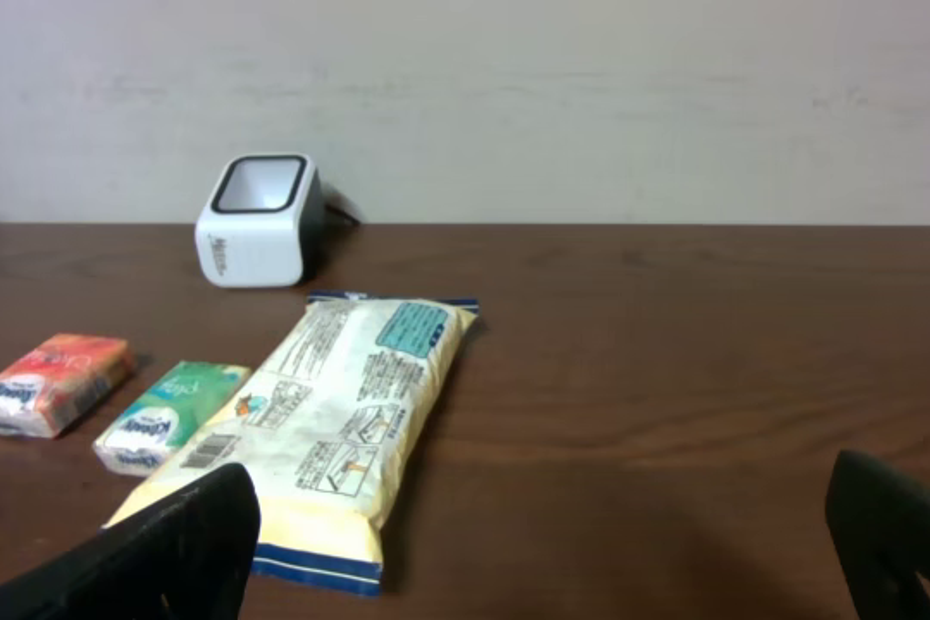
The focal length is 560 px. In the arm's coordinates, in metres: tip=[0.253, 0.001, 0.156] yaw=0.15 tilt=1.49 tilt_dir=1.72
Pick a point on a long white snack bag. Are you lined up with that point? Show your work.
Long white snack bag: at (321, 421)
Spot straight below the gripper: below the image
Error right in the image: about -0.113 m
Error up in the image: about 0.162 m
Image right, in the arm's axes = (cos(yaw), sin(yaw)) = (cos(0.15), sin(0.15)) = (0.989, 0.149)
Image up, in the arm's axes = (-sin(yaw), cos(yaw)) = (-0.149, 0.989)
Move = error right * image right + error up * image up = -0.113 * (0.989, 0.149) + 0.162 * (-0.149, 0.989) = (-0.136, 0.143) m
Goal = tip + move = (0.253, 0.001) + (-0.136, 0.143) = (0.117, 0.144) m
Distance to move = sqrt((-0.136)^2 + 0.143^2) = 0.197 m
Lined up (within 0.02 m)? 0.197 >= 0.02, so no
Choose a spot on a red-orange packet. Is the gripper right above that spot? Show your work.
Red-orange packet: at (42, 393)
Spot straight below the gripper: below the image
Error right in the image: about -0.291 m
Error up in the image: about 0.193 m
Image right, in the arm's axes = (cos(yaw), sin(yaw)) = (cos(0.15), sin(0.15)) = (0.989, 0.149)
Image up, in the arm's axes = (-sin(yaw), cos(yaw)) = (-0.149, 0.989)
Move = error right * image right + error up * image up = -0.291 * (0.989, 0.149) + 0.193 * (-0.149, 0.989) = (-0.317, 0.148) m
Goal = tip + move = (0.253, 0.001) + (-0.317, 0.148) = (-0.064, 0.149) m
Distance to move = sqrt((-0.317)^2 + 0.148^2) = 0.350 m
Lined up (within 0.02 m)? 0.350 >= 0.02, so no
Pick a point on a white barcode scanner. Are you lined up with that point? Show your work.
White barcode scanner: at (259, 224)
Spot straight below the gripper: below the image
Error right in the image: about -0.231 m
Error up in the image: about 0.373 m
Image right, in the arm's axes = (cos(yaw), sin(yaw)) = (cos(0.15), sin(0.15)) = (0.989, 0.149)
Image up, in the arm's axes = (-sin(yaw), cos(yaw)) = (-0.149, 0.989)
Move = error right * image right + error up * image up = -0.231 * (0.989, 0.149) + 0.373 * (-0.149, 0.989) = (-0.284, 0.334) m
Goal = tip + move = (0.253, 0.001) + (-0.284, 0.334) = (-0.031, 0.335) m
Distance to move = sqrt((-0.284)^2 + 0.334^2) = 0.438 m
Lined up (within 0.02 m)? 0.438 >= 0.02, so no
